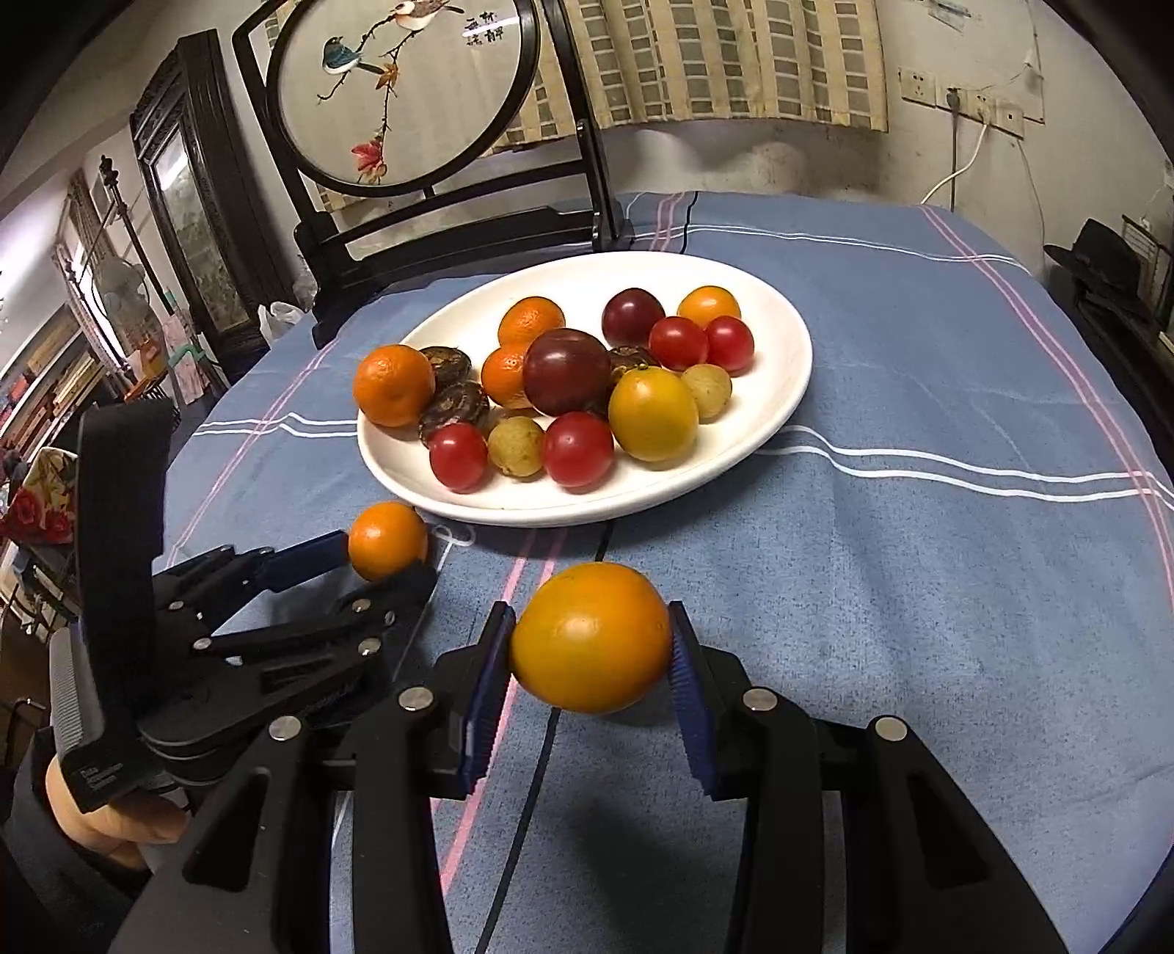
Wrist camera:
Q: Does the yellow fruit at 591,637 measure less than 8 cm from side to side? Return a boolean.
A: true
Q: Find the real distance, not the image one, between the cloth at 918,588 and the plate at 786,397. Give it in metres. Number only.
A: 0.097
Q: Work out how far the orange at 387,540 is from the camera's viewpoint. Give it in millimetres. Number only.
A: 176
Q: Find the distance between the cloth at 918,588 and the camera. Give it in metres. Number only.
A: 0.138
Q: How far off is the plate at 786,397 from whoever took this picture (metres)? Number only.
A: 0.177
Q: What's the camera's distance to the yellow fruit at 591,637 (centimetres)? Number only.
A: 9.5
